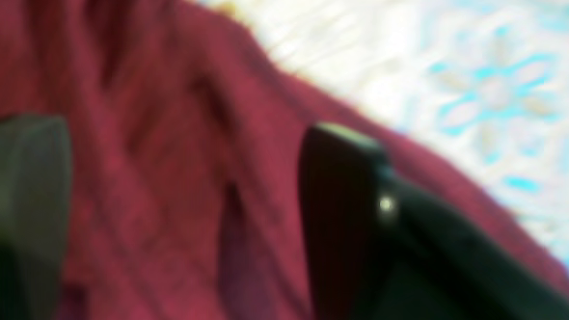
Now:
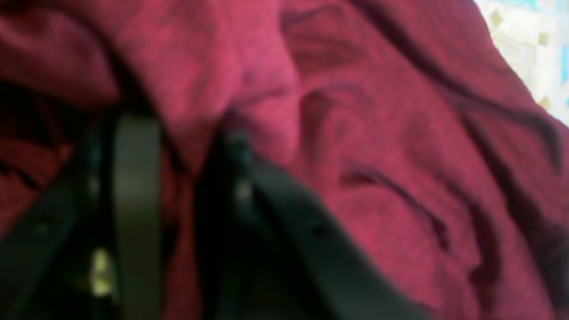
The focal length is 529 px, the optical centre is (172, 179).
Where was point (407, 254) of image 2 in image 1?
out of view
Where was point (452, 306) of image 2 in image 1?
out of view
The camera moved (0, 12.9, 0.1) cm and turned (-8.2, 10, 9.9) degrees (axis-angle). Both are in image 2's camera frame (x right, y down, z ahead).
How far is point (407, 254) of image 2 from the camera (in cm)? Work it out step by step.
In image 1: out of view, so can't triangulate
Depth by eye ≈ 19.8 cm
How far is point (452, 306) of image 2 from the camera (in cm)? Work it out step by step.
In image 1: out of view, so can't triangulate
Depth by eye ≈ 20.9 cm
